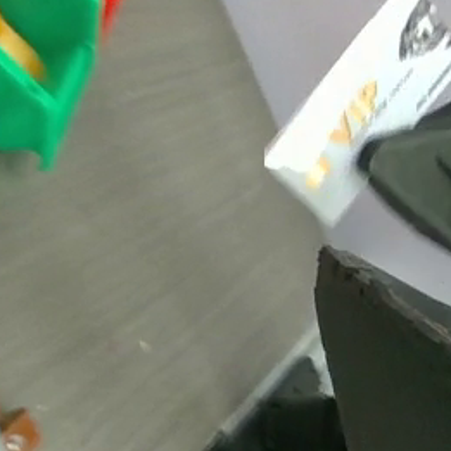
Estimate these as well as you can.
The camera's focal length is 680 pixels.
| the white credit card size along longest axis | 8.7 cm. |
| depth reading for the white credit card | 25.4 cm. |
